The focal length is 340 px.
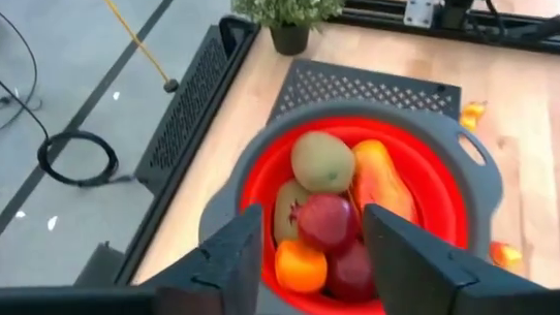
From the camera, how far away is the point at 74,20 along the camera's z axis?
7.763ft

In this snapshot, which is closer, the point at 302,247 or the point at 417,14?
the point at 302,247

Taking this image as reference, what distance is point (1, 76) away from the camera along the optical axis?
210.5 cm

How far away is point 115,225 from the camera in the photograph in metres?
1.480

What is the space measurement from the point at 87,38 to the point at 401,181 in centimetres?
254.8

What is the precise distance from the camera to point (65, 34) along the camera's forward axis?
2.282 meters

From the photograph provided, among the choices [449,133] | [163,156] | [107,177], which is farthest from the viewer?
[107,177]

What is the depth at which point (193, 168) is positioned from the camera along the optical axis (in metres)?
0.549

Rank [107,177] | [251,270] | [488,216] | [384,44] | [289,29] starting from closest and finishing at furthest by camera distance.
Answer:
[251,270] < [488,216] < [289,29] < [384,44] < [107,177]

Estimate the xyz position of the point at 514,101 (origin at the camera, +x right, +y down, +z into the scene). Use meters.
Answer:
(0.399, -0.095, 0.564)

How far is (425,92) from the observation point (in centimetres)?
41.5

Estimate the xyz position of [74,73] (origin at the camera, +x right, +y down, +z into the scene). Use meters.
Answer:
(-1.273, -0.520, 2.062)

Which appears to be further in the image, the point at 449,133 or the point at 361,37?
the point at 361,37

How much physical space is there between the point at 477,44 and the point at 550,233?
0.376 meters

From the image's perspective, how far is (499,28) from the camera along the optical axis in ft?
2.010

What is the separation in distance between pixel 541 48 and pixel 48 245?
1828 mm

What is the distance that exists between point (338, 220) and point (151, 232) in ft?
1.130

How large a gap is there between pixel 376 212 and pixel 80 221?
171.4cm

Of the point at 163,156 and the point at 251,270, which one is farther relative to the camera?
the point at 163,156

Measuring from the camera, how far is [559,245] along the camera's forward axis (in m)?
0.435

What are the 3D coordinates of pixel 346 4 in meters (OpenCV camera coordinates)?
(0.144, -0.329, 0.718)

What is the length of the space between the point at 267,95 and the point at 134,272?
14.23 inches

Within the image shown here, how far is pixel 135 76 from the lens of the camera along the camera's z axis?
2028 millimetres
